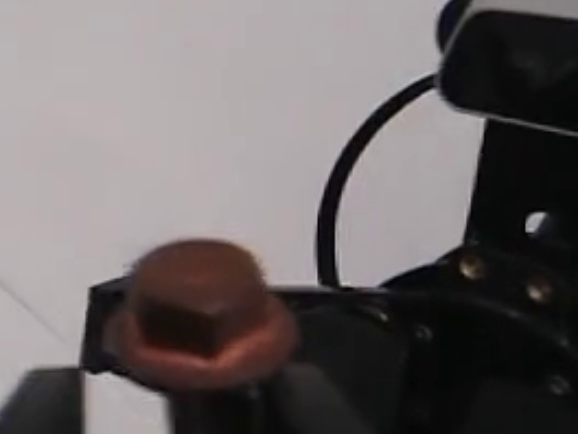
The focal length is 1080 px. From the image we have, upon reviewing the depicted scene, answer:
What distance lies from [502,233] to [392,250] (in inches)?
19.23

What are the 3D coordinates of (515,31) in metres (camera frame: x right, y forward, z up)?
(0.038, 0.186, 0.031)

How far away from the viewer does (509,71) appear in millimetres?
190

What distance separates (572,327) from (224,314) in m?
0.096

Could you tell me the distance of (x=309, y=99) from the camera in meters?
0.672

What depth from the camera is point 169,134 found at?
0.689 meters

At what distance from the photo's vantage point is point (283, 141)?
26.87 inches

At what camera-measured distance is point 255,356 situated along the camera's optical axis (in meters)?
0.105

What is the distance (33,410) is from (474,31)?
115 millimetres

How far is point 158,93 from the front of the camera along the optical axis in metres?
0.679

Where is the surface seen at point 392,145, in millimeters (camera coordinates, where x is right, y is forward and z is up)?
(63, 671, 44)

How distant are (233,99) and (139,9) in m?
0.081

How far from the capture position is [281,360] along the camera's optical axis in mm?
108

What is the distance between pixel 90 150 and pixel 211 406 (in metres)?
0.605

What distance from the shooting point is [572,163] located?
0.640 ft

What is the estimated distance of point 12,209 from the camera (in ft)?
2.361

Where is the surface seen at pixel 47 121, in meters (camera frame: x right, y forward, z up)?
(-0.158, 0.693, 0.062)
